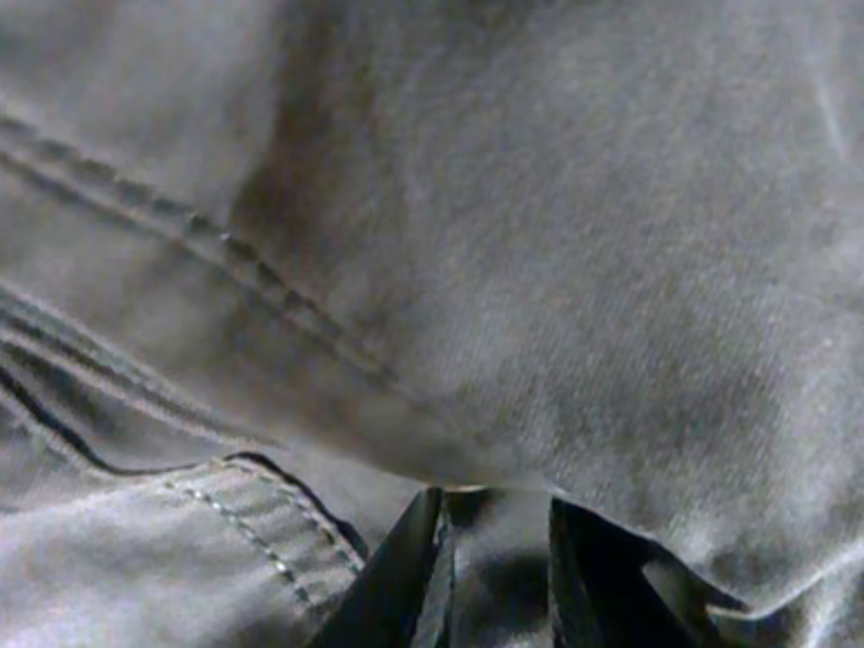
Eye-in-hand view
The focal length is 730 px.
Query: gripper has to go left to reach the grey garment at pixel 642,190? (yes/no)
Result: No.
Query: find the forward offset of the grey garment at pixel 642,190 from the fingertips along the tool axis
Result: Something like 0.023 metres.
